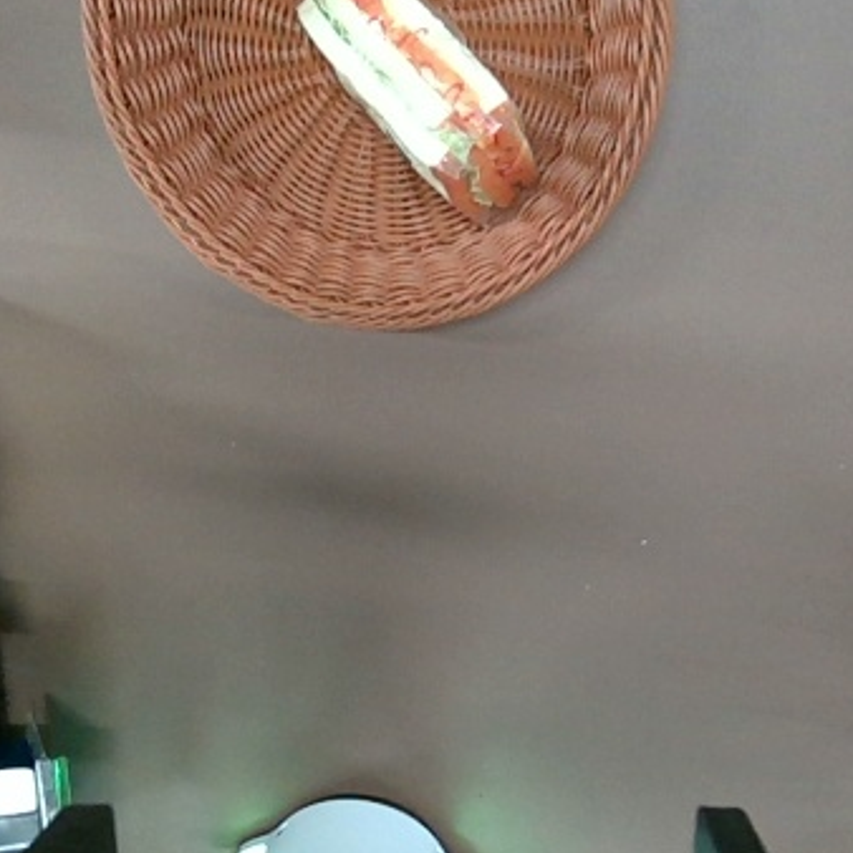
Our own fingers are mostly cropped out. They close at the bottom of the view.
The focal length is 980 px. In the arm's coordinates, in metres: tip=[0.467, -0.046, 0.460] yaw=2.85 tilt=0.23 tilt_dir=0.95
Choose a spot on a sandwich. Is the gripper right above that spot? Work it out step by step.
Sandwich: at (397, 59)
Where the gripper would land: (517, 310)
Offset right in the picture ≈ -0.054 m
Offset up in the picture ≈ 0.134 m
Picture right, in the arm's axes = (cos(yaw), sin(yaw)) = (cos(2.85), sin(2.85)) = (-0.958, 0.287)
Picture up, in the arm's axes = (-sin(yaw), cos(yaw)) = (-0.287, -0.958)
Move = offset right * picture right + offset up * picture up = -0.054 * (-0.958, 0.287) + 0.134 * (-0.287, -0.958) = (0.013, -0.144) m
Goal = tip + move = (0.467, -0.046) + (0.013, -0.144) = (0.480, -0.190) m
Length of the move = sqrt(0.013^2 + (-0.144)^2) = 0.145 m
Lined up (within 0.02 m)? 0.145 >= 0.02, so no
